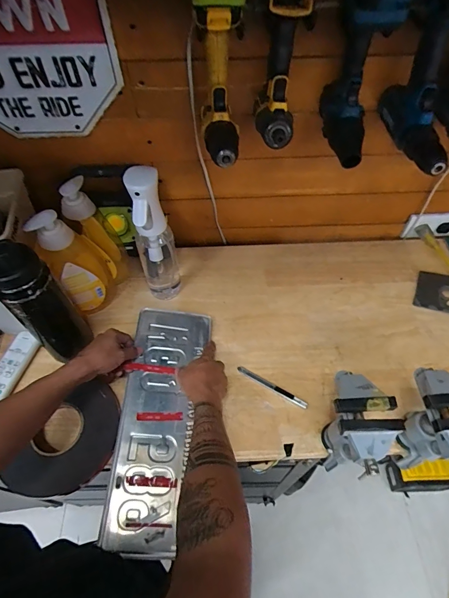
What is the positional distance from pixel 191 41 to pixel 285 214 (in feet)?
1.308

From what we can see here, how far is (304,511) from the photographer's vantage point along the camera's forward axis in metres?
1.237

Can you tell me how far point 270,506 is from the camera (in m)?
1.301

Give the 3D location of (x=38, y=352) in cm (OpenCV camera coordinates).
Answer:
(-33.9, 9.8, 64.5)

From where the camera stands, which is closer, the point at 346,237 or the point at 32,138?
the point at 32,138

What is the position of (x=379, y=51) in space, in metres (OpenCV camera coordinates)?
(0.233, -0.373, 0.533)

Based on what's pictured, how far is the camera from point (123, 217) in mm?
704

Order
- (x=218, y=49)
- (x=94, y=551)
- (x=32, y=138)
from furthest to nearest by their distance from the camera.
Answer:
(x=32, y=138) > (x=218, y=49) > (x=94, y=551)

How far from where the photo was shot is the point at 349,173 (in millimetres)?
742

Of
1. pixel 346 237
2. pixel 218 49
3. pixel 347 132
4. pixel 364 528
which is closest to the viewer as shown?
pixel 218 49

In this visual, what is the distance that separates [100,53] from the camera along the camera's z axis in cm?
50.8

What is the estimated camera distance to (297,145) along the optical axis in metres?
0.684

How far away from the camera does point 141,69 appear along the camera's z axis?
1.737 feet

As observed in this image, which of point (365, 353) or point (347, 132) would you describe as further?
point (365, 353)

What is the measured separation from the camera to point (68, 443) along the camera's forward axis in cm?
57.1

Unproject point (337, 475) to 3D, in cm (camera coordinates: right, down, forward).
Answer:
(41.7, 65.0, 130.6)

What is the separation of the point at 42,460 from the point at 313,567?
103.5 centimetres

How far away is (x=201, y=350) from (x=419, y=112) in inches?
19.71

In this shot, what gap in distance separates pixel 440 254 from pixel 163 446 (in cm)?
70.6

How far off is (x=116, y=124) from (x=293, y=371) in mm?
532

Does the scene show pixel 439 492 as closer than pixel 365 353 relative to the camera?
No

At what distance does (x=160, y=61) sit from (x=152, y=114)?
80mm

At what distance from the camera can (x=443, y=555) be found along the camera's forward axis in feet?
3.818
